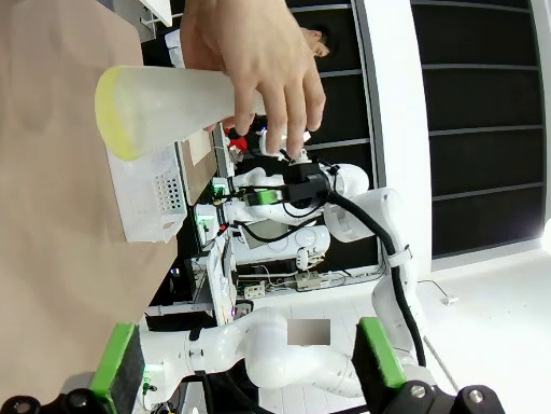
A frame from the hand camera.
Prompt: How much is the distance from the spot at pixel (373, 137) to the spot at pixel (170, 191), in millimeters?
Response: 4013mm

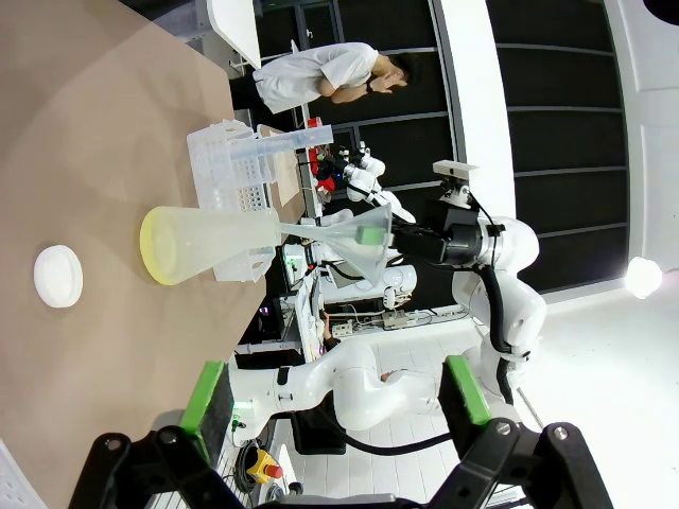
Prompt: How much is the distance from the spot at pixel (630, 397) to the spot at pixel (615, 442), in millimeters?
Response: 670mm

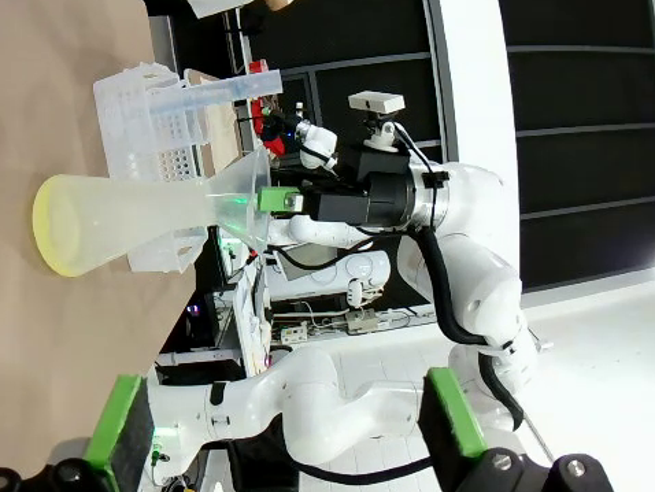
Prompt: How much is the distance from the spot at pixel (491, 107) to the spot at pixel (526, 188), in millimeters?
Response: 949mm

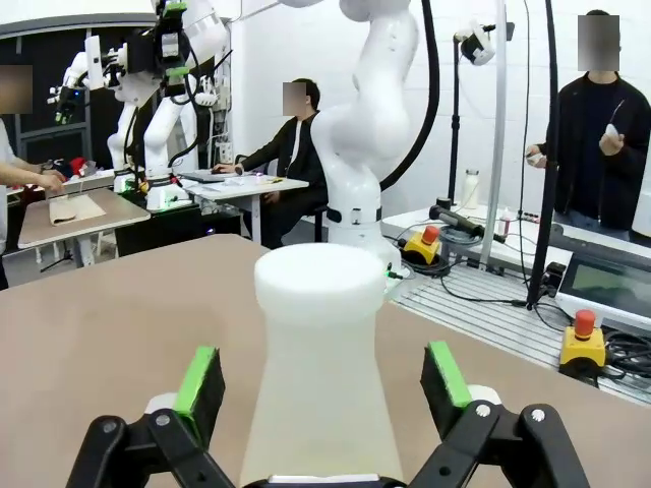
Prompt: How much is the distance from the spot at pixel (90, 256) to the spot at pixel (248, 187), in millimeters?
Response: 874mm

